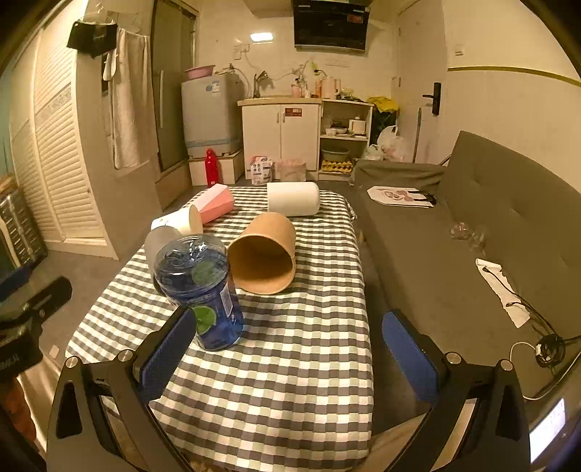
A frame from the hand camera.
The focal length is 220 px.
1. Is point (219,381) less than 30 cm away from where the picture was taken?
Yes.
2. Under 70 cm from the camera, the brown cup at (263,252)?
Yes.
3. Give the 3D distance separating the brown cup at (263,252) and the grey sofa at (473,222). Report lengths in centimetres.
About 92.7 cm.
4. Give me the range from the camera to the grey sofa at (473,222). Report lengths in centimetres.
About 72.9 cm.
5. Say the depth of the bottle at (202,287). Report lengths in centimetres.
About 16.9 cm.
